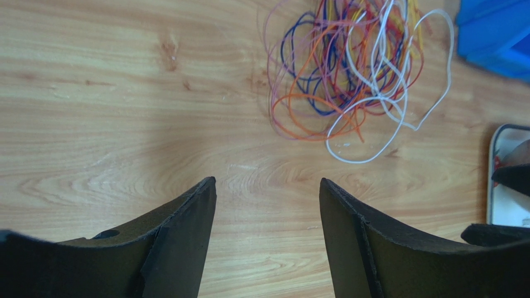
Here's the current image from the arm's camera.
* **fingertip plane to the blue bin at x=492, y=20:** 27cm.
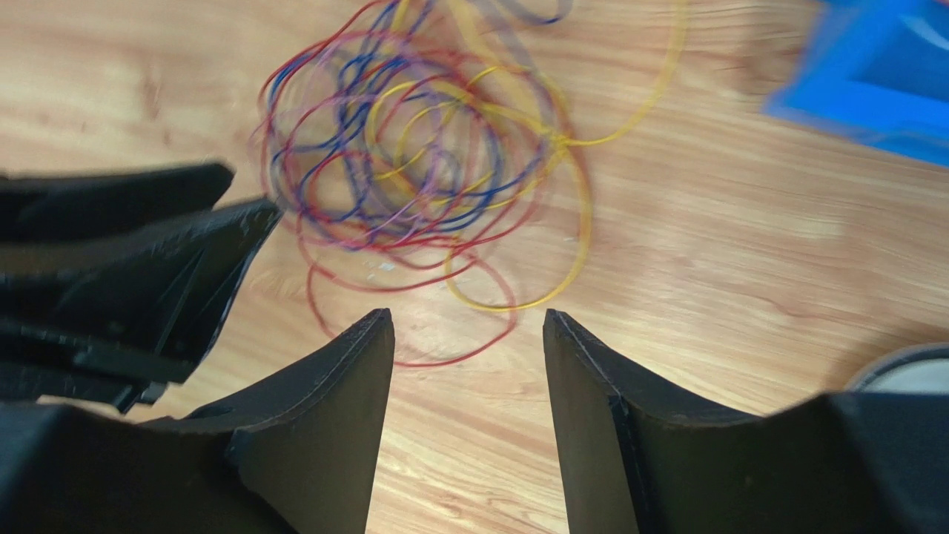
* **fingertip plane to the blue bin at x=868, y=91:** 8cm.
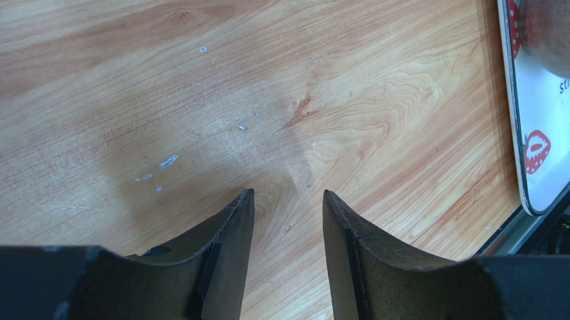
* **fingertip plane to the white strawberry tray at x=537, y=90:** 16cm.
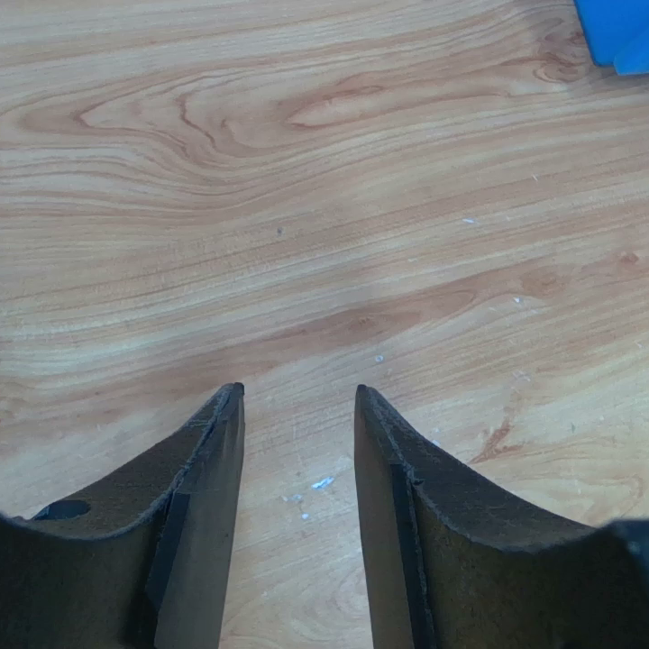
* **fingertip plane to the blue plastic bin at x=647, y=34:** 17cm.
